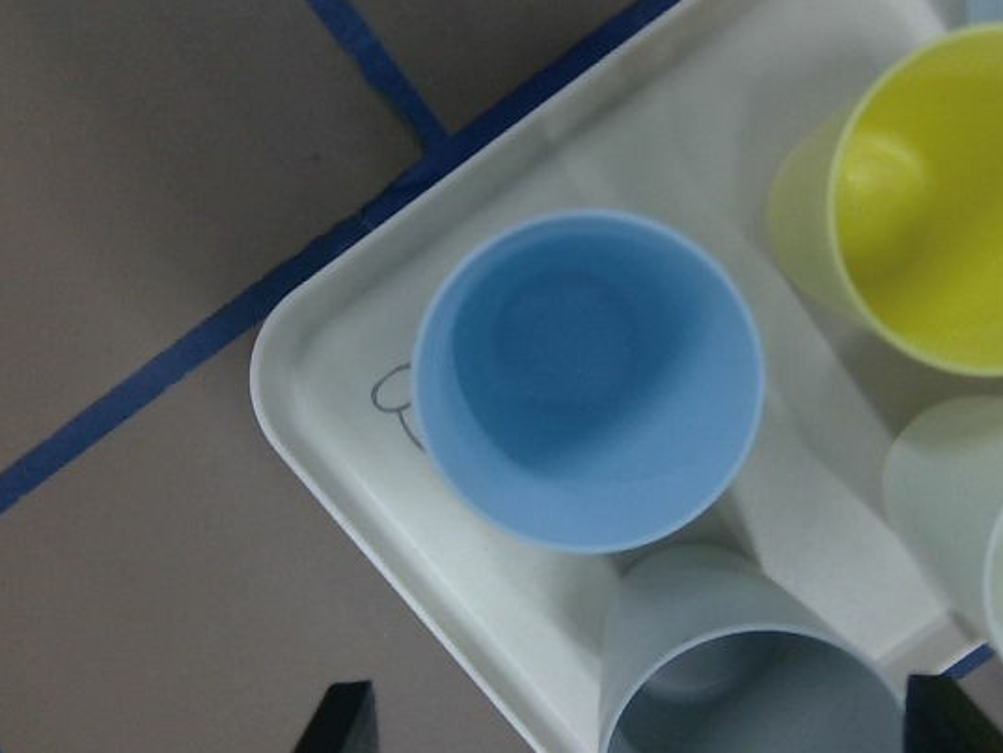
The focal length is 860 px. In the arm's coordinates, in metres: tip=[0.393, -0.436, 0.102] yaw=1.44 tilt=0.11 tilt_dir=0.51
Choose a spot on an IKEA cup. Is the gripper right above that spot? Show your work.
IKEA cup: pixel (996, 519)
Spot straight below the gripper: (586, 510)
Offset right in the image: about 0.088 m
Offset up in the image: about 0.020 m
Image right, in the arm's axes = (cos(yaw), sin(yaw)) = (cos(1.44), sin(1.44)) = (0.130, 0.991)
Image up, in the arm's axes = (-sin(yaw), cos(yaw)) = (-0.991, 0.130)
Move = offset right * image right + offset up * image up = 0.088 * (0.130, 0.991) + 0.020 * (-0.991, 0.130) = (-0.008, 0.090) m
New position = tip + move = (0.393, -0.436) + (-0.008, 0.090) = (0.385, -0.346) m
Distance to move = sqrt((-0.008)^2 + 0.090^2) = 0.090 m
Lined up (within 0.02 m)? 0.090 >= 0.02, so no
